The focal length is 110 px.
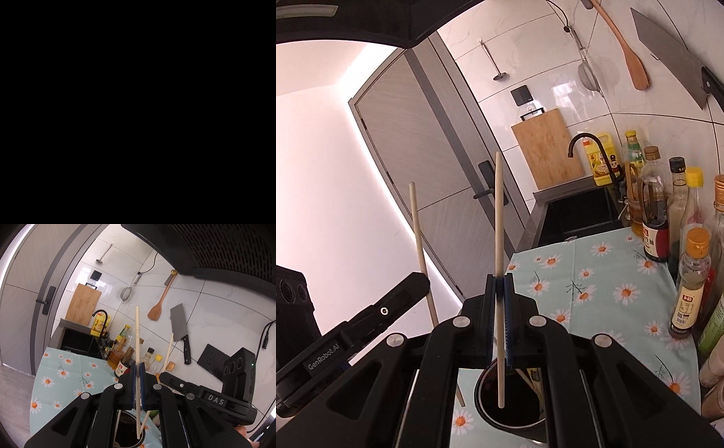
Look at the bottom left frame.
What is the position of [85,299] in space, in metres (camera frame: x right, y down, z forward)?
(-0.492, -0.364, 0.857)

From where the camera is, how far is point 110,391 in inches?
2.81

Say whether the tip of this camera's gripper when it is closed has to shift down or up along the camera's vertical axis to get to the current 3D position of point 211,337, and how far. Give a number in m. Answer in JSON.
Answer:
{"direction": "up", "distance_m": 0.042}

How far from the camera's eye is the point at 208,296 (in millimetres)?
382

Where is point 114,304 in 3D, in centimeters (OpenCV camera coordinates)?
(-25.3, -35.8, 104.1)

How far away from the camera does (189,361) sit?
38.5 cm

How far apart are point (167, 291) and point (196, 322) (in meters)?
0.295

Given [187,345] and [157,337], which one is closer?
[187,345]

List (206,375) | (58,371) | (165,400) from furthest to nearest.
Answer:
(58,371) → (206,375) → (165,400)

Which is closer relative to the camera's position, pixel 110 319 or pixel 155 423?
pixel 155 423

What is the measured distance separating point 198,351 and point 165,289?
16.52 inches

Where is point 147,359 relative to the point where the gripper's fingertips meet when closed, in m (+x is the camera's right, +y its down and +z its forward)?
(0.042, 0.064, 0.386)

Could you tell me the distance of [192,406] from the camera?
0.053 meters

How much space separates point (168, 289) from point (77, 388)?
2.326 feet

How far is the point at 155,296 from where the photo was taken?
0.666 m

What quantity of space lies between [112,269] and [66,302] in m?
0.529

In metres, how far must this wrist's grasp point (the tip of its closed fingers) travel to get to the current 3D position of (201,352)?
0.345

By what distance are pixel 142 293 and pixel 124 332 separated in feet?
1.191

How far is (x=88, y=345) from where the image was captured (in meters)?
0.984

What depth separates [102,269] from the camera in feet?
2.645

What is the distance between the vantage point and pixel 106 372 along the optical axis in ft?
1.844

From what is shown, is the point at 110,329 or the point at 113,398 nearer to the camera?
the point at 113,398

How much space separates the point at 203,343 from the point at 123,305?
828 millimetres

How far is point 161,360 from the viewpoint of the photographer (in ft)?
1.651

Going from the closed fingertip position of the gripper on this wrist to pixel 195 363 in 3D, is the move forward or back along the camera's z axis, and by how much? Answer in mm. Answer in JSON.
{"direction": "forward", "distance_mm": 246}

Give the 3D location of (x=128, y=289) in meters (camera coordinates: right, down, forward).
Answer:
(-0.093, -0.463, 0.915)

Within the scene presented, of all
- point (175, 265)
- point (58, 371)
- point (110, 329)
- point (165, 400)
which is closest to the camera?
point (165, 400)
